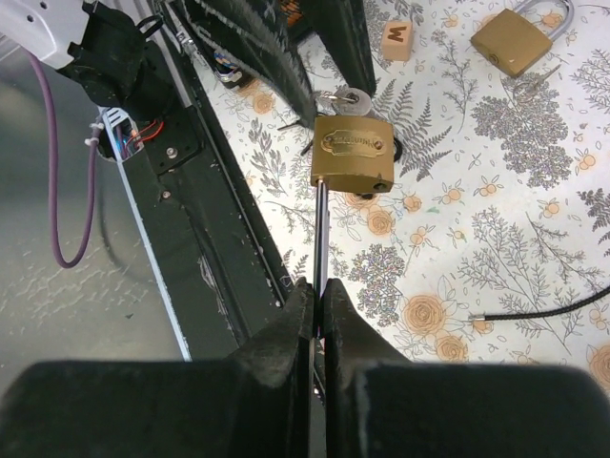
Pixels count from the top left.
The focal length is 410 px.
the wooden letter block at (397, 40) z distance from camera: 45.2 cm
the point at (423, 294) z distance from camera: 41.2 cm
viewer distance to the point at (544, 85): 42.2 cm
